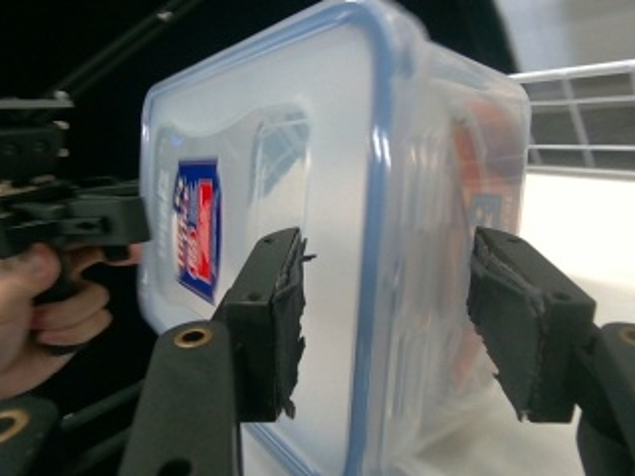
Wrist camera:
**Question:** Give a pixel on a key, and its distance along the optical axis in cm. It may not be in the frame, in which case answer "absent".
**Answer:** absent

**Question:** Point to the container, then give the depth in cm. It may not be in the frame, in which case answer "absent".
**Answer:** (328,199), 11 cm

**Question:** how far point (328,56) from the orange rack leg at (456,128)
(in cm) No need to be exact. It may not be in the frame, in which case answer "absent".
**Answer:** absent

